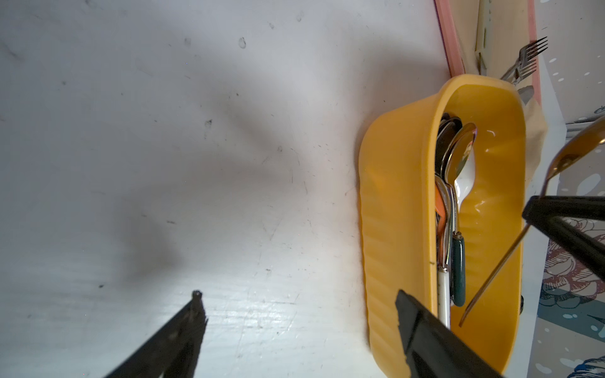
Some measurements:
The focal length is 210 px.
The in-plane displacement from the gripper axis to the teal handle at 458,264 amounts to 172 millimeters right and 87 millimeters down.
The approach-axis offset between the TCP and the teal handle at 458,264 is 106 millimeters.
